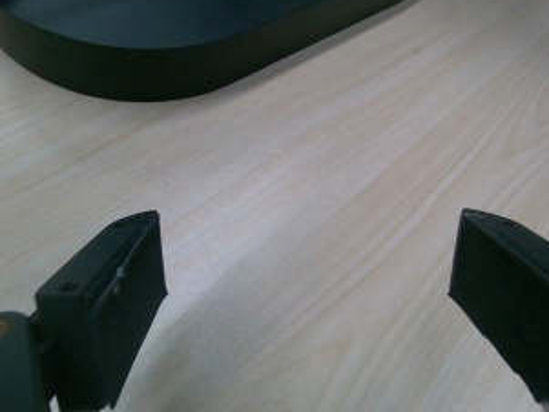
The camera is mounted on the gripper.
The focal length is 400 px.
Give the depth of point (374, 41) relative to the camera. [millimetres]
235 millimetres
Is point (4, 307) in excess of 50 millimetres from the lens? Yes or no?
Yes
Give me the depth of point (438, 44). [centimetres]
24.6 centimetres
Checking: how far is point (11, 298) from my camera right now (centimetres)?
12.6 centimetres
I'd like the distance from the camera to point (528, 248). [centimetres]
7.5 centimetres
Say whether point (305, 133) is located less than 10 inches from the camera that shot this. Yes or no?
Yes
